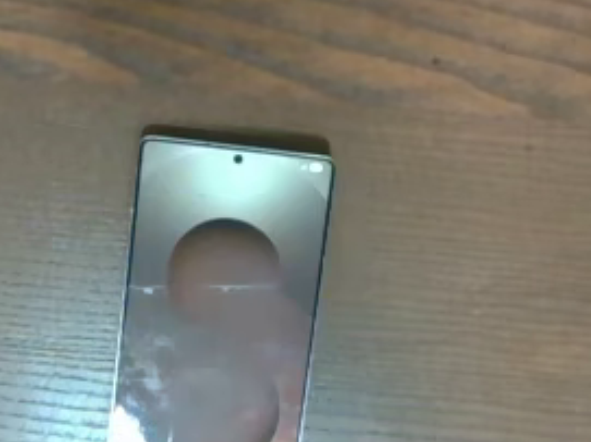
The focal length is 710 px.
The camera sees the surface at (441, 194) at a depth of 11.9 inches.
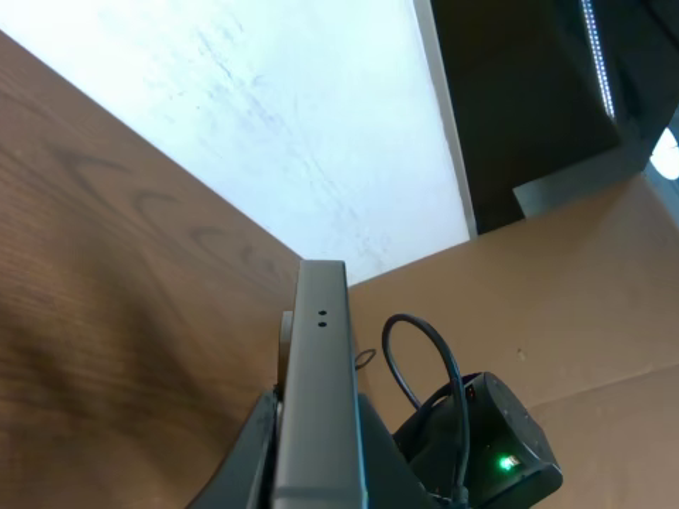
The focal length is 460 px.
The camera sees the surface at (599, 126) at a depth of 35.6 inches.
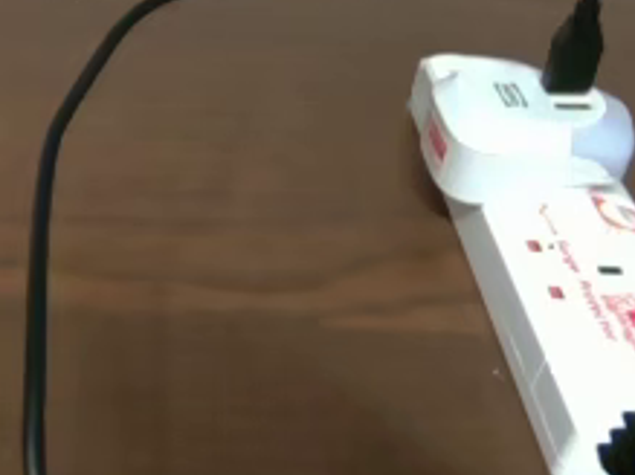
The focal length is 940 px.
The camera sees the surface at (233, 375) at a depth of 12.0 inches.
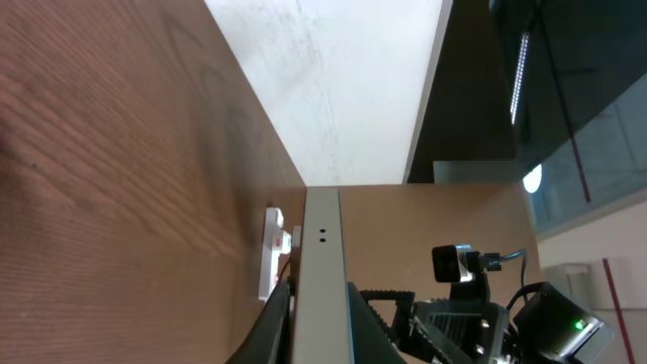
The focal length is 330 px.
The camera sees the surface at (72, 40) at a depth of 10.6 inches.
